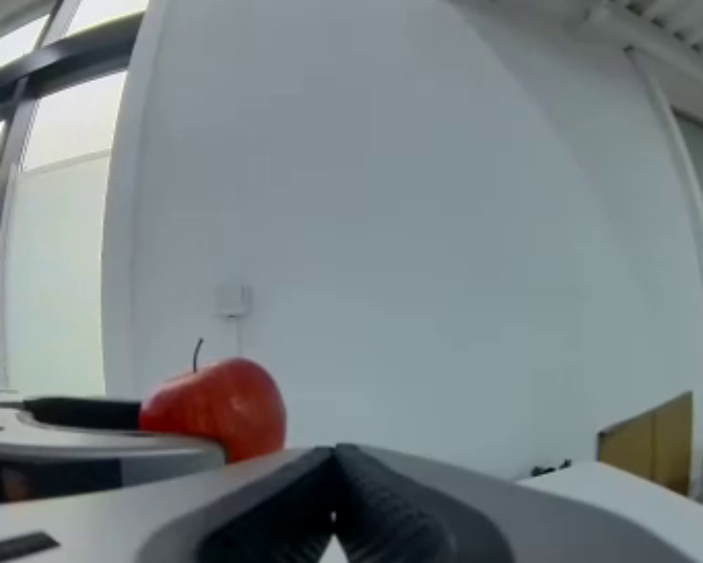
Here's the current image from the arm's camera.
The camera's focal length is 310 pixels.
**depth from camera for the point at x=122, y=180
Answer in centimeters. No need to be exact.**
73 cm

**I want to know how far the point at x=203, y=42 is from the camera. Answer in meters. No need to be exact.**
0.81 m

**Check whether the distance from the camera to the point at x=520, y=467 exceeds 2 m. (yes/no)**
no

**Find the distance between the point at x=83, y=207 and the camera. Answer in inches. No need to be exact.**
39 in

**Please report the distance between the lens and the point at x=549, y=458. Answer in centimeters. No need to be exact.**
77 cm

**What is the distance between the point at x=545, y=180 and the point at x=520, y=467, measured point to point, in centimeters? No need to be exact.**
88 cm

